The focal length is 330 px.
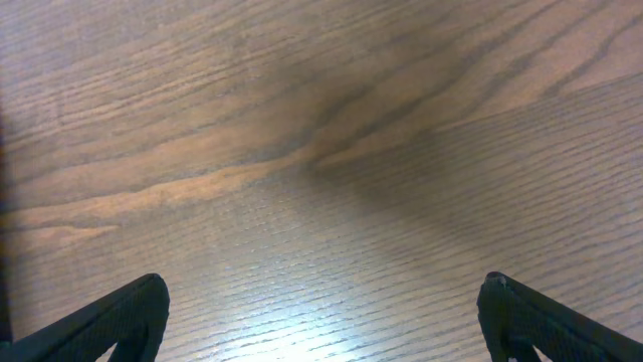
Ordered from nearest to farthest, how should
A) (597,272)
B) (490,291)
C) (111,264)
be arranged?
(490,291) → (597,272) → (111,264)

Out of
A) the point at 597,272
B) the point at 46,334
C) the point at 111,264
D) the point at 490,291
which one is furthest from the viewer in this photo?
the point at 111,264

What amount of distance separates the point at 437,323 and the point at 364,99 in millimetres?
139

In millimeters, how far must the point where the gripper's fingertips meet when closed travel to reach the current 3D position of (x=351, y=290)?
103

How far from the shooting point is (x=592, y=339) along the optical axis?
2.37 inches

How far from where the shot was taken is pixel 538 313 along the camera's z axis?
70mm

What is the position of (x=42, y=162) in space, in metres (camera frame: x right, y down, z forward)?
(-0.196, -0.012, 0.229)

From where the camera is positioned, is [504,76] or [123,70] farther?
[123,70]

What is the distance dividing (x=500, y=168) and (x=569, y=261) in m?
0.062

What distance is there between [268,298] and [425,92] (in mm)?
158

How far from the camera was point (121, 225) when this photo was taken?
0.705ft

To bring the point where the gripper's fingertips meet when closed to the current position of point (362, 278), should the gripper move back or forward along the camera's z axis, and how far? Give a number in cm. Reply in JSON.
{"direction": "forward", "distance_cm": 9.6}

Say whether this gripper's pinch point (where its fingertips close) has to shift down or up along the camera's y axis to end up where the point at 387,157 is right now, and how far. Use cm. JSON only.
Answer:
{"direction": "up", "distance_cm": 4.8}

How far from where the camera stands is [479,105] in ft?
0.643

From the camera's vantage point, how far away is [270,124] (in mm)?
211

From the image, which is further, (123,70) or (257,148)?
(123,70)

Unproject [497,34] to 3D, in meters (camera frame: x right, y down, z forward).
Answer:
(0.111, -0.090, 0.200)

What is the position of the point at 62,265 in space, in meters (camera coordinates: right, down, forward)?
(-0.171, 0.058, 0.216)

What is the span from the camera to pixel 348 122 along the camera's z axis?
205 mm

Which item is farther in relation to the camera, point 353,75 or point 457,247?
point 353,75

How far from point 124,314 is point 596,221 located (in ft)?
0.739

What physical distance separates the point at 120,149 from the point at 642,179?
1.048 ft

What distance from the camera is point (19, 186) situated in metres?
0.229

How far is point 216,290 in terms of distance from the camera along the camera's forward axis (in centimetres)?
20.1

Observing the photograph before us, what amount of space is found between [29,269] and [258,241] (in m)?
0.161

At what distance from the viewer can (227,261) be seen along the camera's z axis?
7.97 inches

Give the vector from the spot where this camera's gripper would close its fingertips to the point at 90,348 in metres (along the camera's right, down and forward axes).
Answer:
(-0.047, 0.000, -0.027)
